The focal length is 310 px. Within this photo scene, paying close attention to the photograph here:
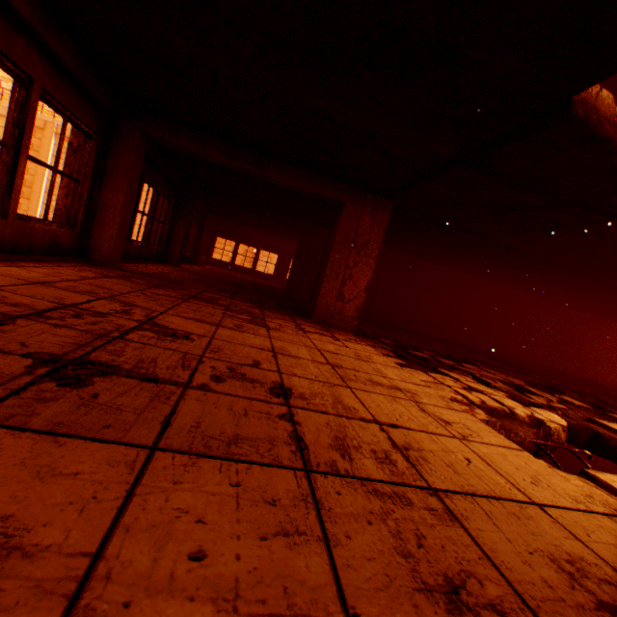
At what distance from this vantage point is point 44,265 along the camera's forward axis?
3.85m

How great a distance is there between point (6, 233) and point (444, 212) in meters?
6.62

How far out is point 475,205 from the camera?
17.2 feet

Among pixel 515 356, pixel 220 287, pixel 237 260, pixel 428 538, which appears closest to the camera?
pixel 428 538

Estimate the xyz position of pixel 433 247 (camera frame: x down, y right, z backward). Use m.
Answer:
(-1.78, 3.62, -8.95)

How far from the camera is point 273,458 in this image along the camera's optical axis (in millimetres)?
1196

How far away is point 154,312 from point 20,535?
2541 millimetres

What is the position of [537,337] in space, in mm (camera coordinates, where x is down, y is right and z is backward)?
(1256, 9782, -13180)

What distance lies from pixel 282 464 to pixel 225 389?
649mm

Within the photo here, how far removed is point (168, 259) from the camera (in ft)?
33.1

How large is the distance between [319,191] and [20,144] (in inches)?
163

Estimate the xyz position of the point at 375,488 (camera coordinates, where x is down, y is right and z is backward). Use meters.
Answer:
(0.69, 0.26, -1.19)

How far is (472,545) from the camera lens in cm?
103

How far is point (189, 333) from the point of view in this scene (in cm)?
264

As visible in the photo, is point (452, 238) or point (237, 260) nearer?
point (452, 238)

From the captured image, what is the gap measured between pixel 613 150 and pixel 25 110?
19.8ft

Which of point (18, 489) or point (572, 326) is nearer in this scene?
point (18, 489)

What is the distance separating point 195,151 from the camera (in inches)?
211

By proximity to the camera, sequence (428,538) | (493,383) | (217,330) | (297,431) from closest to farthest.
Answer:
1. (428,538)
2. (297,431)
3. (217,330)
4. (493,383)

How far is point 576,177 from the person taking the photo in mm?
3527

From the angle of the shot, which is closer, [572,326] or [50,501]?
[50,501]

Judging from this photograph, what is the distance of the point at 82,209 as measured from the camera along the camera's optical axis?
493cm

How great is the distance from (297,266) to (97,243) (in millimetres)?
6509
